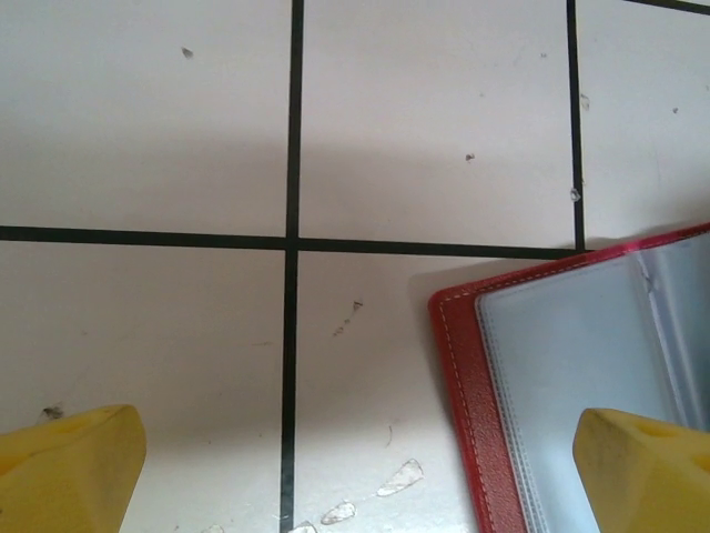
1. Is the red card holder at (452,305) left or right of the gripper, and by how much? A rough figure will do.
Something like 3 cm right.
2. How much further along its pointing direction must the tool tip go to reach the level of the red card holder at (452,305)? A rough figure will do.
Something like 5 cm.
